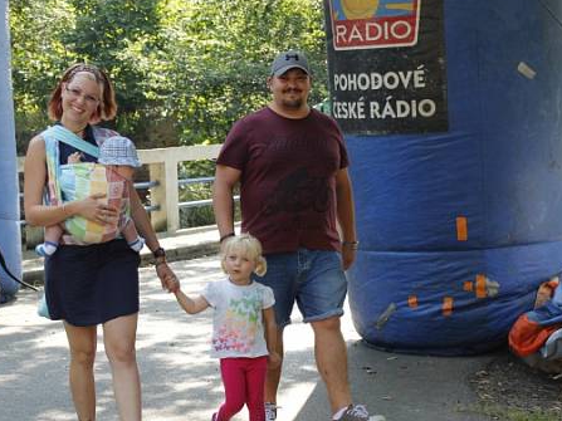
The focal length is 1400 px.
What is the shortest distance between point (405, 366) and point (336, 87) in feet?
6.06

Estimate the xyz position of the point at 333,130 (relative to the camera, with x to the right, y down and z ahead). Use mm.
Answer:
(262, -400, 6941)

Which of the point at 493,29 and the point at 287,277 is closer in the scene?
the point at 287,277

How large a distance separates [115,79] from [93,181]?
21.2m

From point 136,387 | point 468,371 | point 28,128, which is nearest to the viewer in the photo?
point 136,387

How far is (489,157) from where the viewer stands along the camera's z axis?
337 inches

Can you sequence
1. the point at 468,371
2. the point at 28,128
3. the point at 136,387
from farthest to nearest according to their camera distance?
the point at 28,128, the point at 468,371, the point at 136,387

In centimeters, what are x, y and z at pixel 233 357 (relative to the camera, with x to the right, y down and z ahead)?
(-22, 67, 636)

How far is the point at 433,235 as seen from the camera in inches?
338

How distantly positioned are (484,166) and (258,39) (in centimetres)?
2016

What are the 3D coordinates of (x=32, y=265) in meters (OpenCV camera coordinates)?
(-2.62, 0.58, 14.60)

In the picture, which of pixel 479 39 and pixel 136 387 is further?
pixel 479 39

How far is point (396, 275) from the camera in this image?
28.6ft

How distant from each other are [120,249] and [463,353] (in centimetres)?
327

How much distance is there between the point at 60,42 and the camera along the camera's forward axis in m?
27.5

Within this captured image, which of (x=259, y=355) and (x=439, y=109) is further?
(x=439, y=109)

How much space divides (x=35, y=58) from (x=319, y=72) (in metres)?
5.63

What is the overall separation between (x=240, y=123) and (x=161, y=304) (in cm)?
516

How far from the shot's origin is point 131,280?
6198mm

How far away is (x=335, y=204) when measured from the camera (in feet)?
22.8

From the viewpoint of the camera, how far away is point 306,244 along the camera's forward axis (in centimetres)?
681

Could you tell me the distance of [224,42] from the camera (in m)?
28.3

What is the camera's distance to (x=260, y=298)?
6.41 meters
